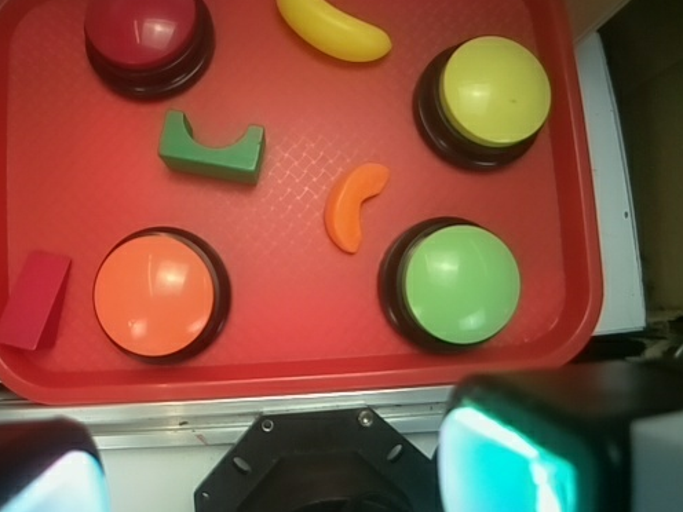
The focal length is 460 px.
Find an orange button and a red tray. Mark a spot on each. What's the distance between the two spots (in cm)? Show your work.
Orange button: at (157, 295), depth ≈ 26.3 cm
Red tray: at (41, 359), depth ≈ 29.2 cm
Difference across the image ≈ 9.6 cm
Depth difference = 29.2 − 26.3 = 2.9 cm
Straight-line distance = √(difference across the image² + depth difference²) = √(9.6² + 2.9²) = 10.0 cm
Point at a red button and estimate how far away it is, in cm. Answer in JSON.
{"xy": [146, 22], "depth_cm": 27.1}
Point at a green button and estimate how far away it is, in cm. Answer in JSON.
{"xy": [459, 282], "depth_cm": 26.1}
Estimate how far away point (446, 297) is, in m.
0.26
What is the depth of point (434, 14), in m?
0.31
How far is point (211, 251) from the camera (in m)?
0.29
